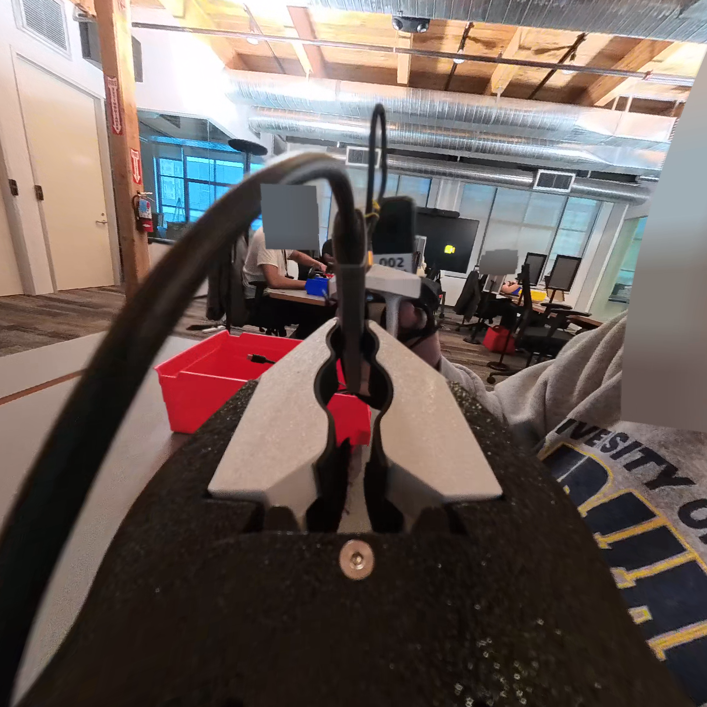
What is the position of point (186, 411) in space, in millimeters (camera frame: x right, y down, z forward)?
(-231, 80, 409)

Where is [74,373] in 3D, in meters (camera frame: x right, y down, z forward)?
(-0.513, 0.037, 0.546)

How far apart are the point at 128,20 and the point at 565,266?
4537mm

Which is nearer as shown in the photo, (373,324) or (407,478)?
(407,478)

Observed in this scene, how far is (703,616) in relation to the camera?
14.6 cm

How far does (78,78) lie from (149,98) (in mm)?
707

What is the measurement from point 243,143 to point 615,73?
3.791 m

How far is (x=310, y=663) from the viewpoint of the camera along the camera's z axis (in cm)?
4.0

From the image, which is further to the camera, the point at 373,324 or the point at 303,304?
the point at 303,304

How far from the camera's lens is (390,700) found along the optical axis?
0.037 metres

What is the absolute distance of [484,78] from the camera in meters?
4.062

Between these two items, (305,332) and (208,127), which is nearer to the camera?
(305,332)

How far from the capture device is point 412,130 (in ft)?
14.928

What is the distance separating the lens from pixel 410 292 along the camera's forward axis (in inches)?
7.39

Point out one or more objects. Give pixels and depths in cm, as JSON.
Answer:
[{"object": "red bin", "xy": [214, 386], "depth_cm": 38.7}, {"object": "dark grey hub", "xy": [350, 306], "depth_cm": 11.3}]

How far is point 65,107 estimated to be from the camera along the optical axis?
3.444 meters

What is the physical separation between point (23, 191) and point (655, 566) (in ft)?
16.812

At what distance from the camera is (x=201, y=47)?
3750mm
